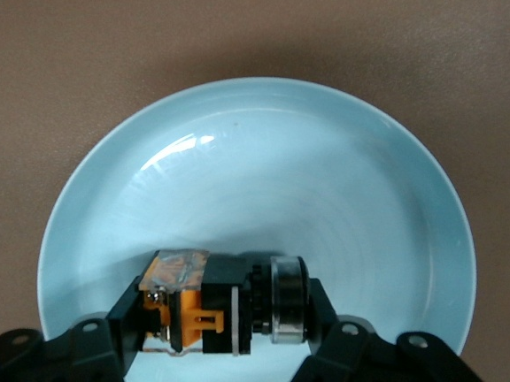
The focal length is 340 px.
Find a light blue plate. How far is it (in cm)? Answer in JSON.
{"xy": [290, 167], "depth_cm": 14.6}
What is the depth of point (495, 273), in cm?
16.6
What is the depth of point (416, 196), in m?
0.147
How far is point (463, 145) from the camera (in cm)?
15.5
